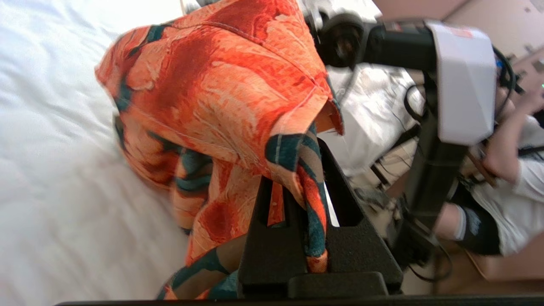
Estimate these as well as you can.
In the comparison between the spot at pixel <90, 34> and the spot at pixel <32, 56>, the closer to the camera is the spot at pixel <32, 56>.
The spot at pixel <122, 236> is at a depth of 39.1 cm.
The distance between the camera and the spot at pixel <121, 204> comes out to 41.3 cm.
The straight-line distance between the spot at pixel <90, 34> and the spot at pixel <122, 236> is 37.5 cm.
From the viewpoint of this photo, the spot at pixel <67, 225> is 36.1 cm away.
